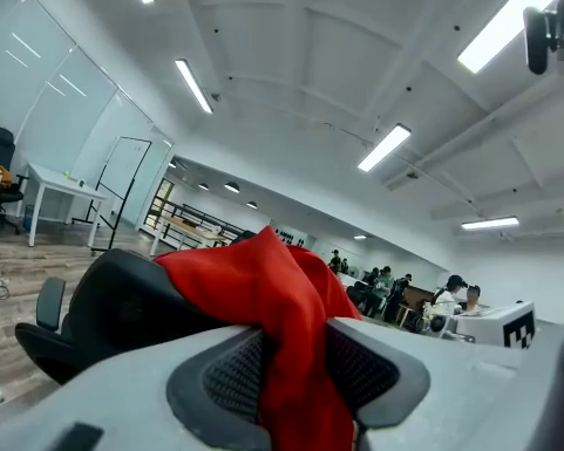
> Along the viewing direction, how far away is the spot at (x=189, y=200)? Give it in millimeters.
6153 mm
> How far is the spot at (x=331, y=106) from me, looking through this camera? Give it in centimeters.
291.6 cm
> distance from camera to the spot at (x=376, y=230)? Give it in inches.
158.4 in
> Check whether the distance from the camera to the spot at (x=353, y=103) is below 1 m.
no
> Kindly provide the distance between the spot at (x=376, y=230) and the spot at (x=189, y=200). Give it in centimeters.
620.9 cm
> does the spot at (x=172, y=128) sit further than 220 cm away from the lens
yes
